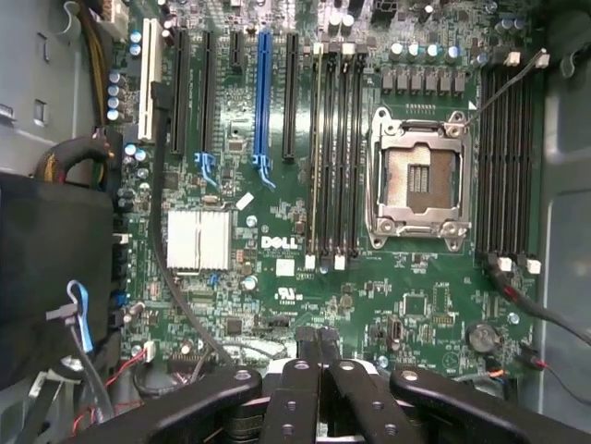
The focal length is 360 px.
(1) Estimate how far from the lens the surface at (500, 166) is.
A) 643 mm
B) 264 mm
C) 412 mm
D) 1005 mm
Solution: B
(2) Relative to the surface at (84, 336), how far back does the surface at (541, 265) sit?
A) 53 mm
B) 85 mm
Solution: B
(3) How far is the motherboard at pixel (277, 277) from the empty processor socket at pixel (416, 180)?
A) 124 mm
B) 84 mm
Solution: A
